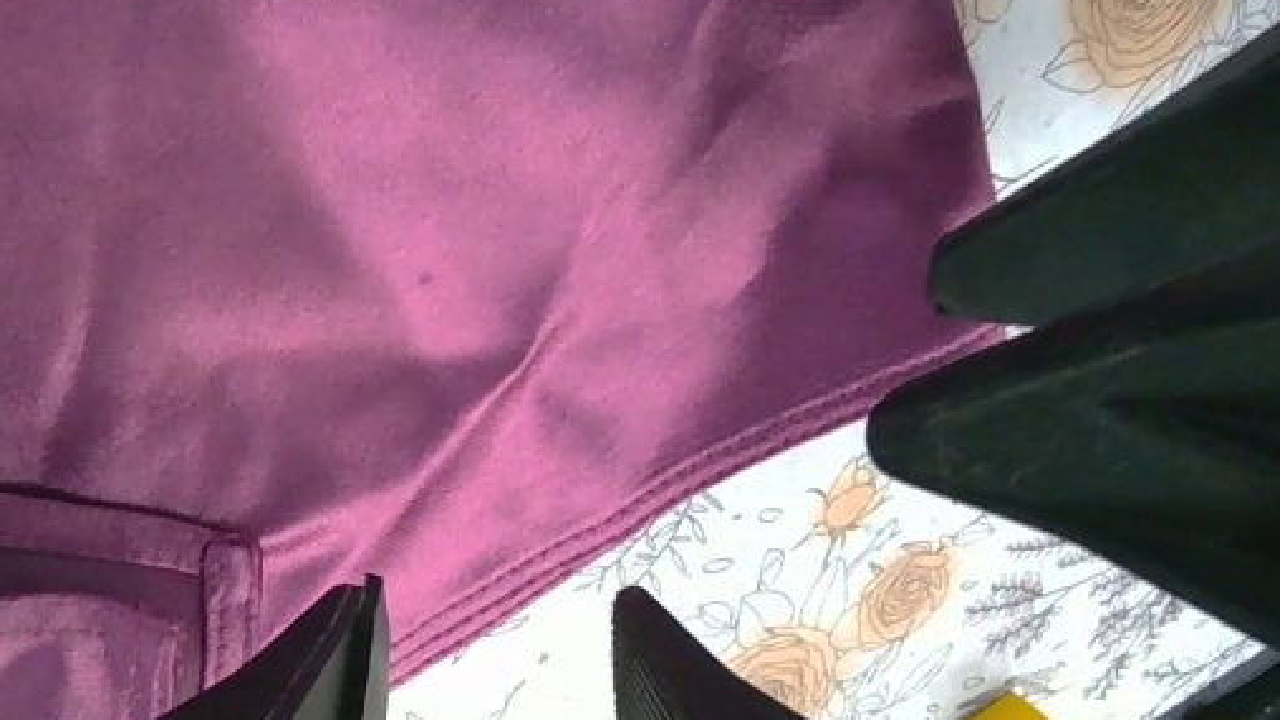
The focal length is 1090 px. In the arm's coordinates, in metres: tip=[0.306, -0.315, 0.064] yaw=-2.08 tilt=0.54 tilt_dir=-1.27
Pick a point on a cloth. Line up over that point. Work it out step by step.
Cloth: pixel (127, 238)
Going straight down, the gripper lands at: (392, 451)
Error right in the picture: about -0.038 m
Error up in the picture: about 0.042 m
Picture right, in the arm's axes = (cos(yaw), sin(yaw)) = (cos(-2.08), sin(-2.08)) = (-0.487, -0.873)
Picture up, in the arm's axes = (-sin(yaw), cos(yaw)) = (0.873, -0.487)
Move = error right * picture right + error up * picture up = -0.038 * (-0.487, -0.873) + 0.042 * (0.873, -0.487) = (0.055, 0.013) m
New position = tip + move = (0.306, -0.315) + (0.055, 0.013) = (0.361, -0.302) m
Distance to move = sqrt(0.055^2 + 0.013^2) = 0.057 m
Lined up before the move (within 0.02 m)? 0.057 >= 0.02, so no
